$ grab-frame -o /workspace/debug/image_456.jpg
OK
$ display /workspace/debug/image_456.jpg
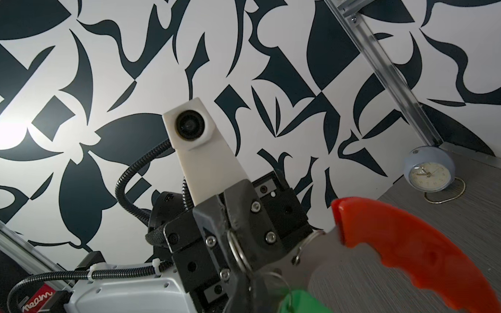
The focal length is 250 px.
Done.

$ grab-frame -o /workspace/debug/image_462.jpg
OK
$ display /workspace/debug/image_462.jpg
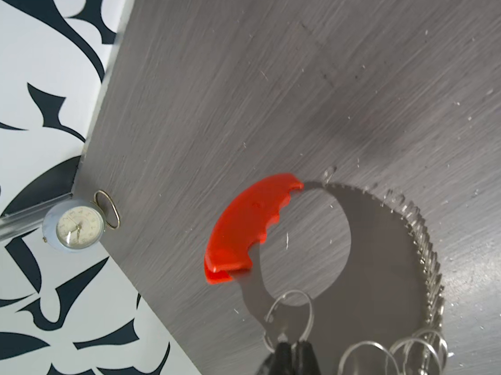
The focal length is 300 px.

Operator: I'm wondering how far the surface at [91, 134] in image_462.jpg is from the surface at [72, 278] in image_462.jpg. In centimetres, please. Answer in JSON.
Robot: {"answer_cm": 31.9}
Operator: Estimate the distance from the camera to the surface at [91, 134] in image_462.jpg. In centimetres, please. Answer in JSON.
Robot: {"answer_cm": 56.8}
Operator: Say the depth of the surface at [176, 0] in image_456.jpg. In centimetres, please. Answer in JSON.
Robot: {"answer_cm": 56.0}
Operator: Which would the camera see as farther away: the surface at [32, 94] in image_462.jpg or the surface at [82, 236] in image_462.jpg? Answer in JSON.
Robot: {"answer": "surface at [82, 236] in image_462.jpg"}
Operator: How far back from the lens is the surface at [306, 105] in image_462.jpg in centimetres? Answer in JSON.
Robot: {"answer_cm": 29.9}
